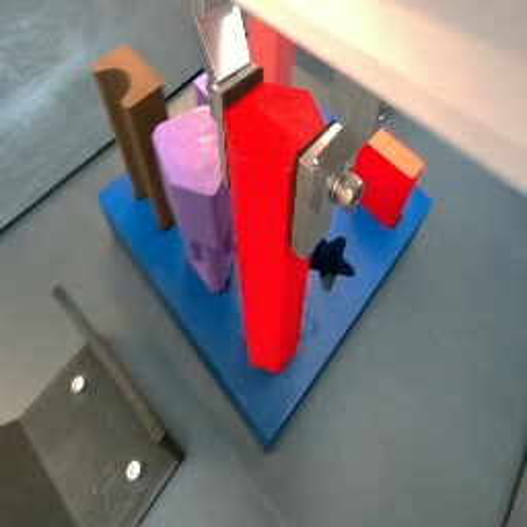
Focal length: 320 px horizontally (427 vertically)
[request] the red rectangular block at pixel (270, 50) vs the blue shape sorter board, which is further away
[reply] The red rectangular block.
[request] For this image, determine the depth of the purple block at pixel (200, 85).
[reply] 289 millimetres.
